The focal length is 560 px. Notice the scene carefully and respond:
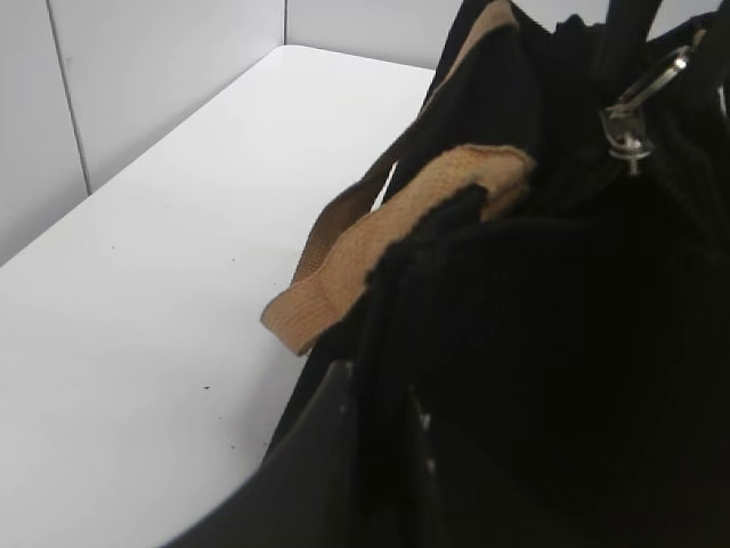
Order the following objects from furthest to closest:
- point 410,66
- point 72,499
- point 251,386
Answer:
1. point 410,66
2. point 251,386
3. point 72,499

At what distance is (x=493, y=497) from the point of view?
0.236 feet

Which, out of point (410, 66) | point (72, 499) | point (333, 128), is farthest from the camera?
point (410, 66)

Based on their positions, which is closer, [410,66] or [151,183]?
[151,183]

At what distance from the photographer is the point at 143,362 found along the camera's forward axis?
0.893ft

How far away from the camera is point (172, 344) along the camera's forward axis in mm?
284

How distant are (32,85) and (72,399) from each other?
0.197 meters

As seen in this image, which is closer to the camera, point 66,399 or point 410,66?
point 66,399

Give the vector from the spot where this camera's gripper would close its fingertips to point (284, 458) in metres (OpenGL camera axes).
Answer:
(-0.014, 0.002, 0.038)

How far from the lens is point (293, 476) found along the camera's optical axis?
0.075 metres

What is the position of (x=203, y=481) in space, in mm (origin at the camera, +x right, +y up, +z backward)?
(-65, -90, -226)

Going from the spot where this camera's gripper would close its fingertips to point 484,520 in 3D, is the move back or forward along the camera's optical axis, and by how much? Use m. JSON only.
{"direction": "back", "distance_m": 0.053}

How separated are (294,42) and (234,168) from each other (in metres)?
0.351

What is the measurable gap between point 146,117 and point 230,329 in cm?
24.0

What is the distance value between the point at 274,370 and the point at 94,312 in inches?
4.05

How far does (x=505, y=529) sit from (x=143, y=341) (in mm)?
253

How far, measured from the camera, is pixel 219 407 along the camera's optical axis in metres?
0.257

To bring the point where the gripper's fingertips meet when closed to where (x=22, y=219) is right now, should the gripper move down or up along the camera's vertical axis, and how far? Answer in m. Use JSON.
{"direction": "up", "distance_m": 0.054}

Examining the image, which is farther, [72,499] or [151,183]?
[151,183]

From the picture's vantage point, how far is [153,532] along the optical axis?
0.205 meters

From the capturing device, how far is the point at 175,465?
0.230 meters

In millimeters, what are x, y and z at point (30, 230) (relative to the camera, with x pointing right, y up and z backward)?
(-210, 16, -356)

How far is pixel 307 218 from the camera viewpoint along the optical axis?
1.287ft

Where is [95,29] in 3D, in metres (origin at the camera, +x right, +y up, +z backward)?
(-0.179, 0.150, -0.376)

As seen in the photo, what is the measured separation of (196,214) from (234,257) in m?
0.058

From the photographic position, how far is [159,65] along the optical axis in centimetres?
45.6

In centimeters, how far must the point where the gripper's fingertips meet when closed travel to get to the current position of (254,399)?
15.6
